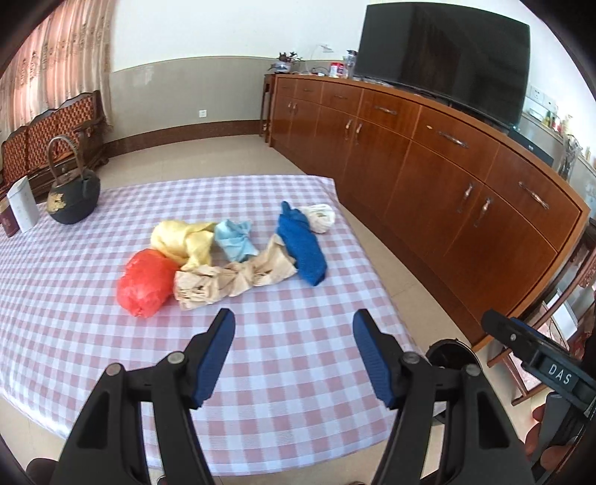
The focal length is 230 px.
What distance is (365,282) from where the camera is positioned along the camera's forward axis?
11.63 inches

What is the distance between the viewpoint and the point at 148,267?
0.676ft

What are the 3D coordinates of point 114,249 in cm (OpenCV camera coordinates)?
(-28.5, -0.7, 28.7)

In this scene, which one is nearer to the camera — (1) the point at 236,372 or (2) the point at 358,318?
(2) the point at 358,318

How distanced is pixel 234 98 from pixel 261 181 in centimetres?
228.0

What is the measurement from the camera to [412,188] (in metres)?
0.873

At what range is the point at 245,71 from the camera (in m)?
1.843

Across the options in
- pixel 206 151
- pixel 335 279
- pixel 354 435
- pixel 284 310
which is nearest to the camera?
pixel 354 435

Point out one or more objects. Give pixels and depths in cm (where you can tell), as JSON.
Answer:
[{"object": "black kettle", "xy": [74, 198]}, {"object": "yellow wad", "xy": [182, 238], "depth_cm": 24.8}, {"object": "checked tablecloth", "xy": [298, 374], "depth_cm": 19.9}, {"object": "light blue wad", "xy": [234, 238], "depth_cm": 28.8}, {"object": "dark blue cloth", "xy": [301, 246], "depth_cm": 28.3}, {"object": "crumpled beige paper", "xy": [231, 280], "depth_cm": 23.8}]

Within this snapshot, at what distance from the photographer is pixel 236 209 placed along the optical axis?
0.392m

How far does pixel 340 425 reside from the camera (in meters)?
0.161

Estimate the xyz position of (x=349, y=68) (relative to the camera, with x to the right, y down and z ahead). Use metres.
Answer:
(0.441, -1.393, 1.252)

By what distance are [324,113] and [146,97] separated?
1889 mm

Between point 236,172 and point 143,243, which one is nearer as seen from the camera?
point 143,243

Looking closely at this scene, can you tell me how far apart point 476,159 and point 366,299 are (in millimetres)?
749

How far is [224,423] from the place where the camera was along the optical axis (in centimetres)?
15.3

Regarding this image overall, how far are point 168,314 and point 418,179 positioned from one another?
996 millimetres

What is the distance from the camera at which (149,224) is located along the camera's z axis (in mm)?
340
